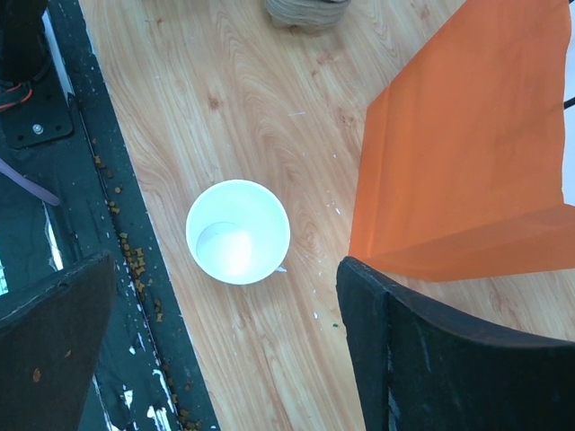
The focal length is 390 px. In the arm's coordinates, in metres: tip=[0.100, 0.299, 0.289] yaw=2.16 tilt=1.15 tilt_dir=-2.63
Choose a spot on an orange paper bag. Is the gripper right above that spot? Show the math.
Orange paper bag: pixel (475, 135)
Where the gripper would land: (193, 297)
Gap right in the picture ≈ 0.190 m
Gap up in the picture ≈ 0.105 m
Picture right, in the arm's axes = (cos(yaw), sin(yaw)) = (cos(2.16), sin(2.16)) = (-0.556, 0.831)
Picture up, in the arm's axes = (-sin(yaw), cos(yaw)) = (-0.831, -0.556)
Move = gap right × picture right + gap up × picture up = 0.190 × (-0.556, 0.831) + 0.105 × (-0.831, -0.556) = (-0.193, 0.100) m
Target = tip + move = (0.100, 0.299) + (-0.193, 0.100) = (-0.093, 0.399) m
Length of the move = √((-0.193)² + 0.100²) = 0.217 m
Lined up (within 0.02 m)? 0.217 ≥ 0.02, so no
